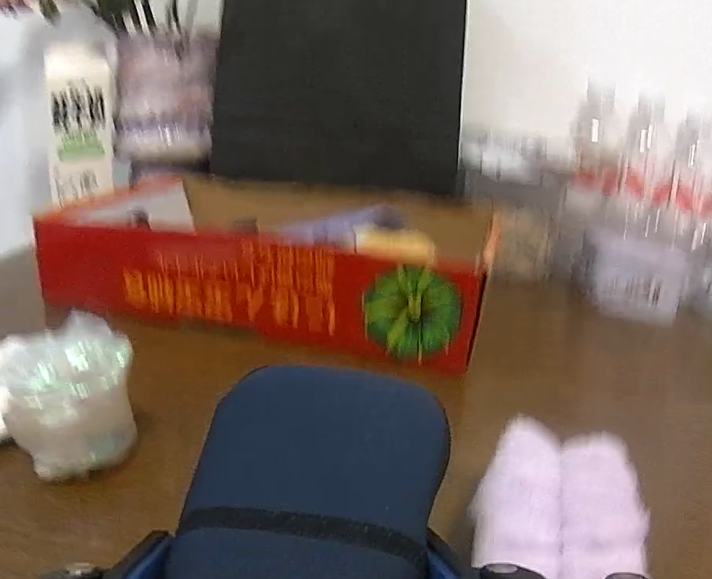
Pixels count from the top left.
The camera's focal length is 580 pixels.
d_depth(the surface at (x=68, y=79), the dark blue soft case @ (x=321, y=466)): 425 mm
distance the surface at (x=126, y=83) to the dark blue soft case @ (x=321, y=466): 580 mm
the surface at (x=609, y=391) distance from lens: 352 mm
true distance the surface at (x=68, y=79) to the surface at (x=363, y=166): 328 mm
estimated depth of the surface at (x=157, y=498): 212 mm
